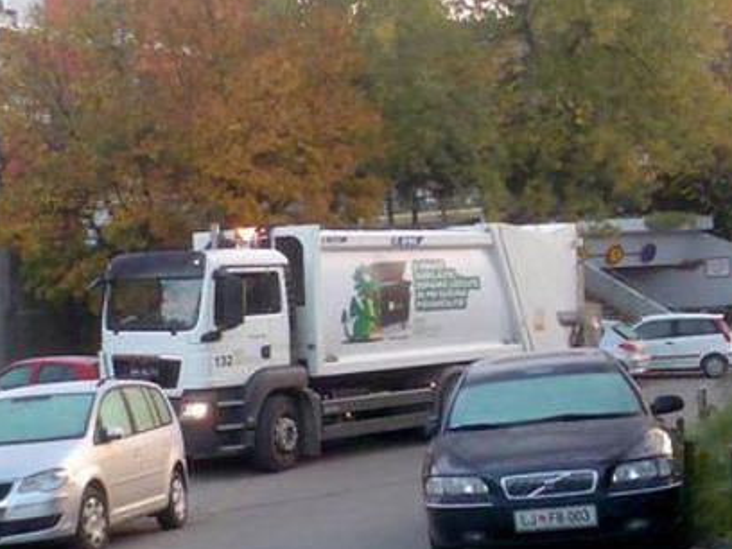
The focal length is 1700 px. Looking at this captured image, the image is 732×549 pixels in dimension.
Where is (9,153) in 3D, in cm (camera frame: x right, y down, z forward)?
(-664, -227, 3151)

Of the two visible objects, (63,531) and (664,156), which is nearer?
(63,531)

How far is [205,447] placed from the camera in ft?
70.8

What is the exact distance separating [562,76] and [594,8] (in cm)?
186

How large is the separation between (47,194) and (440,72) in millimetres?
8043

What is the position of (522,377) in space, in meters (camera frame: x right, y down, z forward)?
(1.33, 0.87, 14.52)

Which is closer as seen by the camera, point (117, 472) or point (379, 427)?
point (117, 472)

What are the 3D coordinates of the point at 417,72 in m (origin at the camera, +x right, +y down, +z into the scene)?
(0.98, -3.91, 33.25)

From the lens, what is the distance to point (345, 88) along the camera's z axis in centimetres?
3190

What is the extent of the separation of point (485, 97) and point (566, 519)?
868 inches

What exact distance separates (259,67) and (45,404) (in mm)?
14861

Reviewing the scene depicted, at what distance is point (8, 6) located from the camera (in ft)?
163

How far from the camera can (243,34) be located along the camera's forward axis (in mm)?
31425

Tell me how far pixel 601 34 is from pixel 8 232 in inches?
465

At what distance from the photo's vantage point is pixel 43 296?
3344cm

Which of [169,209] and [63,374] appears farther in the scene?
[169,209]

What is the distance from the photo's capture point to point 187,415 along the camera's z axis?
70.1 ft

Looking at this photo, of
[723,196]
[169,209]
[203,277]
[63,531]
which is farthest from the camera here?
[723,196]

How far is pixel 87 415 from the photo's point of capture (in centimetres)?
1587

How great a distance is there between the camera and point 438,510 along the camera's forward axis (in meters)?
12.7

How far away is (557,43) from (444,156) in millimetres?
3207

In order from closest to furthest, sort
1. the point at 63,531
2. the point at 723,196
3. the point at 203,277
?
the point at 63,531 → the point at 203,277 → the point at 723,196

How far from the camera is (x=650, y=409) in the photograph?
14159 millimetres
